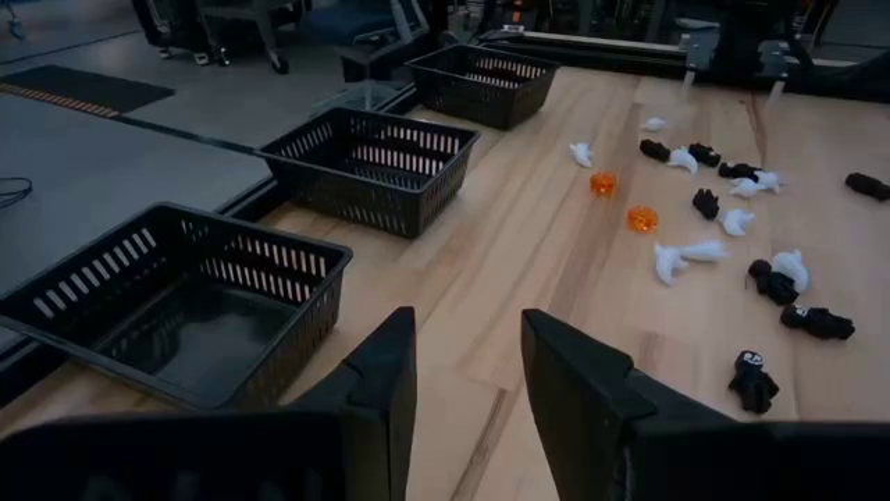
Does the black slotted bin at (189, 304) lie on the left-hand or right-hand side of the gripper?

Left for the black slotted bin at (189, 304).

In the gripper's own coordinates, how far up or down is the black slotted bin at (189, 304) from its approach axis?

Shift 7.8 centimetres down.

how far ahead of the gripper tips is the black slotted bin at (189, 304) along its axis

Roughly 17.4 centimetres.

